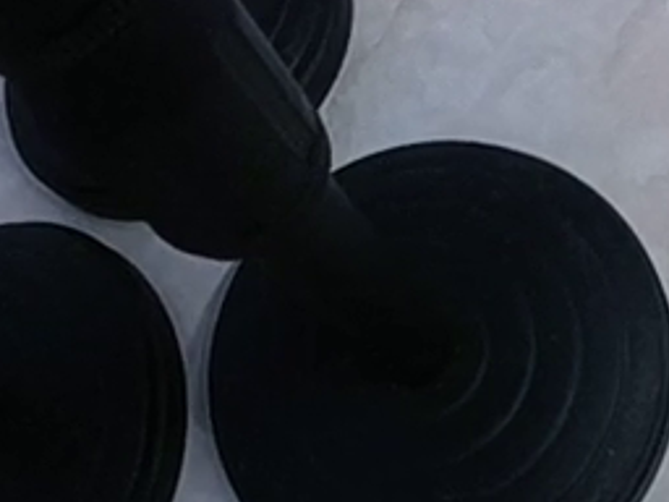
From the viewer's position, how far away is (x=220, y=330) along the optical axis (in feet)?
0.73

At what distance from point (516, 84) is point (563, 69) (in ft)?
0.04

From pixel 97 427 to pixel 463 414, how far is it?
3.69 inches

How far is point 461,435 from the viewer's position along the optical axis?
0.19m

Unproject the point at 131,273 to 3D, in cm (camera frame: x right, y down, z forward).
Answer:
(-5.4, 0.5, 24.4)

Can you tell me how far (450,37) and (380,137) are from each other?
3.4 cm

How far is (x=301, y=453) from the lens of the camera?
20.4cm

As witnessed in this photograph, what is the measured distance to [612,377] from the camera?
0.19 metres

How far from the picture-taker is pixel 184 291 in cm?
24.5

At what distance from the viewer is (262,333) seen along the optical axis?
21.8cm

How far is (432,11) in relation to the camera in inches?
9.90

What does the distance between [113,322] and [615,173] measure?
5.19 inches

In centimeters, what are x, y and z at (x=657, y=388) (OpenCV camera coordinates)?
(6.8, 2.9, 18.6)

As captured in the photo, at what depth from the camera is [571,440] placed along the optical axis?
0.610ft

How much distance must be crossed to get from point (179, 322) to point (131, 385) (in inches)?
0.89

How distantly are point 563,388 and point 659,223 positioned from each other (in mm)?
50

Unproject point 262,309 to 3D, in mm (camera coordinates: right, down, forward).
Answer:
(-17, 14, 220)

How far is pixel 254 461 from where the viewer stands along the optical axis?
209mm
